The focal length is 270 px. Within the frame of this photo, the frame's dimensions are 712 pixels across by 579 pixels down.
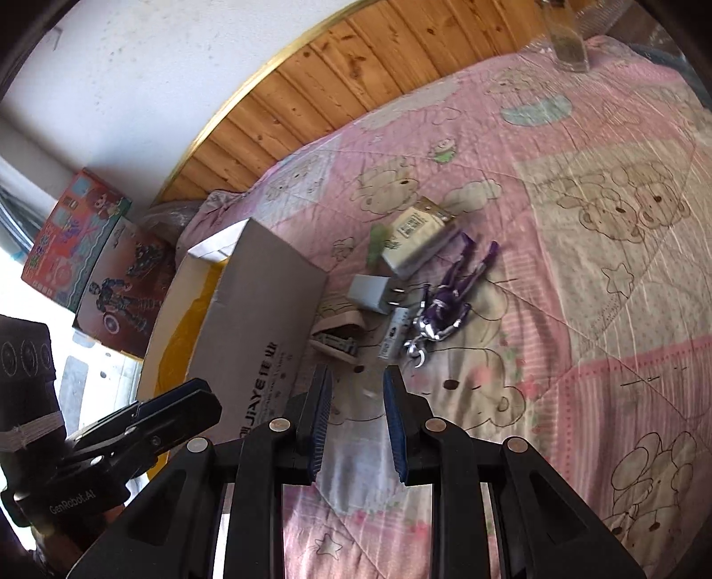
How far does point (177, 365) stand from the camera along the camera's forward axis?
365 millimetres

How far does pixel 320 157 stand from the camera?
0.51 meters

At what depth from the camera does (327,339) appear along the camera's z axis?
0.26 meters

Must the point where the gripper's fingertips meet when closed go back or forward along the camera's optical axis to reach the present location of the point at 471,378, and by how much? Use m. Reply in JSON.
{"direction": "forward", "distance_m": 0.052}

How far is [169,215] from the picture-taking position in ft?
2.41

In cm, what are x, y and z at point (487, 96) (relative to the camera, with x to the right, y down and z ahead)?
(20.3, -31.5, 29.5)

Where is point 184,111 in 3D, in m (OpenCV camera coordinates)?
(-0.438, -0.485, 0.467)

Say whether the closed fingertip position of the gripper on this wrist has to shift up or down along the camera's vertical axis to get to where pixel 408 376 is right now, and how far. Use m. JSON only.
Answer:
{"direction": "down", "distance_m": 0.023}

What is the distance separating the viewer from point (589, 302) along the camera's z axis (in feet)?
0.47

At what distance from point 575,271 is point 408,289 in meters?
0.15

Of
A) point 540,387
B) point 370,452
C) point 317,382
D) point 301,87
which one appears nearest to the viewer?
point 317,382

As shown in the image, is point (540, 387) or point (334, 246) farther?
point (334, 246)

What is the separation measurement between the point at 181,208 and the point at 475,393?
0.95 metres

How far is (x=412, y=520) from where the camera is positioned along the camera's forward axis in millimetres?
153

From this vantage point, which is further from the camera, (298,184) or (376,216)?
(298,184)

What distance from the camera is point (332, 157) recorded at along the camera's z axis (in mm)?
476

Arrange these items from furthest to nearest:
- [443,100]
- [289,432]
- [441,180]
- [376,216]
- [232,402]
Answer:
[443,100] → [376,216] → [441,180] → [232,402] → [289,432]

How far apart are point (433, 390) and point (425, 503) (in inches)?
3.49

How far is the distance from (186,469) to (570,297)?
23.2 cm

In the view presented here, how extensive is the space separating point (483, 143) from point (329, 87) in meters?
0.38

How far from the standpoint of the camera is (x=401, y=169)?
0.33 metres

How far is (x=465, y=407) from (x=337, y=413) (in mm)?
117

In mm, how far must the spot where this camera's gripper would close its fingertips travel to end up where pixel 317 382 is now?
30

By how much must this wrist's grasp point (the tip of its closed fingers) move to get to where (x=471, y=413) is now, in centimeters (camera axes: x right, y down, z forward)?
(8.0, 4.2, 4.0)

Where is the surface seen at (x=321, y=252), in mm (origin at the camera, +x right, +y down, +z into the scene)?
(-44, -65, 355)

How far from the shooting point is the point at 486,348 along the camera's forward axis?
18.3 centimetres
